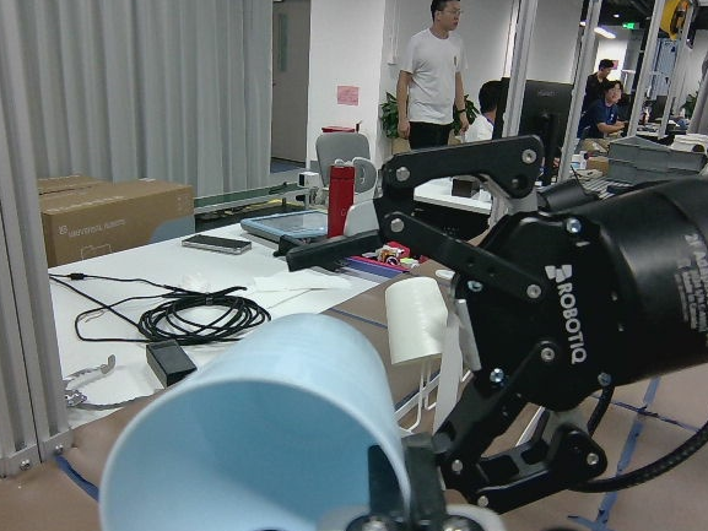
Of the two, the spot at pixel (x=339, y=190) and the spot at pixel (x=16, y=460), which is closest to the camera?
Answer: the spot at pixel (x=16, y=460)
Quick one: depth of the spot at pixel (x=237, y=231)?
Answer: about 1.583 m
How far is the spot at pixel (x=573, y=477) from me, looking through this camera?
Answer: about 0.222 m
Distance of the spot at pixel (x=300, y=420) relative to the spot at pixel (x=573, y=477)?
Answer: about 0.111 m
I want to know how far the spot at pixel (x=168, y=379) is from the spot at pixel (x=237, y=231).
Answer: about 0.828 m
